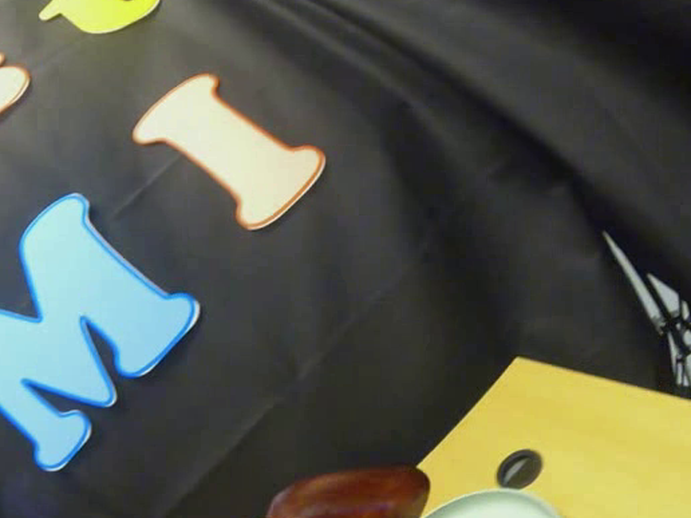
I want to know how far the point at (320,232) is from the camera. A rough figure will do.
It's roughly 65 centimeters from the lens.
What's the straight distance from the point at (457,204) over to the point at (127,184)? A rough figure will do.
About 51 centimeters, straight-line.
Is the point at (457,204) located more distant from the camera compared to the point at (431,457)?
Yes.
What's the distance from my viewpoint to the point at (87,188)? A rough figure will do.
Close to 57 centimeters.
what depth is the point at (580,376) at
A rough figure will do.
About 45 centimeters.
